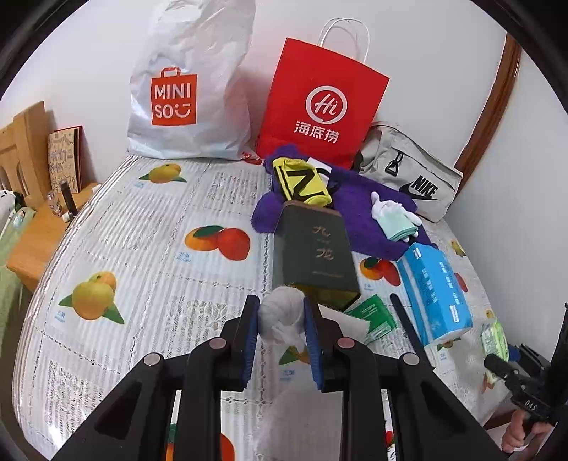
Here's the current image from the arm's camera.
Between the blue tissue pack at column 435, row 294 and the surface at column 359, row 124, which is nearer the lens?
the blue tissue pack at column 435, row 294
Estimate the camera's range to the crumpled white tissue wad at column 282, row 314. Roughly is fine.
0.11 m
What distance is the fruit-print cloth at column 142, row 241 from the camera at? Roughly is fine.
0.23 m
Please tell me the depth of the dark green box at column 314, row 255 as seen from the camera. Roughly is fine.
0.21 m
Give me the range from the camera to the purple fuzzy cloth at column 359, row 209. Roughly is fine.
0.41 m
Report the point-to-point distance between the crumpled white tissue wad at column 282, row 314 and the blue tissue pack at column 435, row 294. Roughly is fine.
0.25 m
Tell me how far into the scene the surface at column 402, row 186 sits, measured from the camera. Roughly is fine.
0.46 m
